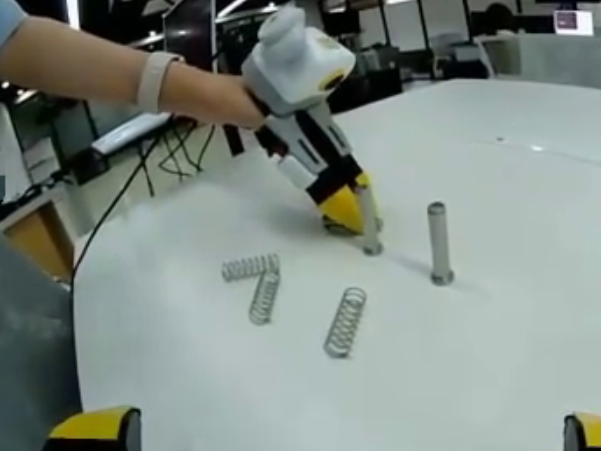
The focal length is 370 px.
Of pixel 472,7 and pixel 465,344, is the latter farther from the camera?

nope

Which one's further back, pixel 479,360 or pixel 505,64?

pixel 505,64

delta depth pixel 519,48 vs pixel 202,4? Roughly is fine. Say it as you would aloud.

thirty-four centimetres

